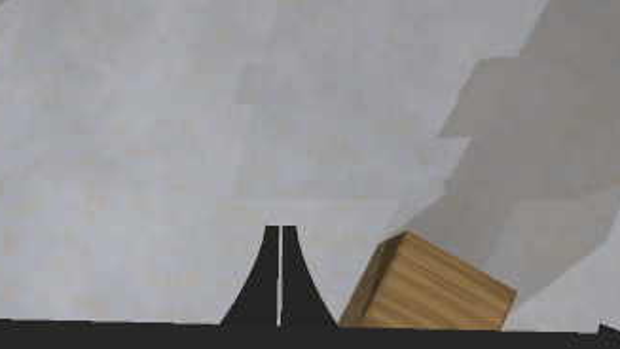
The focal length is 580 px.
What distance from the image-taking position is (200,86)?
8.44 inches

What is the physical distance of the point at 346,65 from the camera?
0.221 metres

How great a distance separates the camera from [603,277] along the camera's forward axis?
0.211m

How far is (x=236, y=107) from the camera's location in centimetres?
21.4

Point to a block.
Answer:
(425, 291)

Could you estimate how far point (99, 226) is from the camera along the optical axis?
20.1cm

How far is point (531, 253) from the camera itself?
211 mm

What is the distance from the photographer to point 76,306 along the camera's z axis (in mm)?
195

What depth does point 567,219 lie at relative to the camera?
214 millimetres
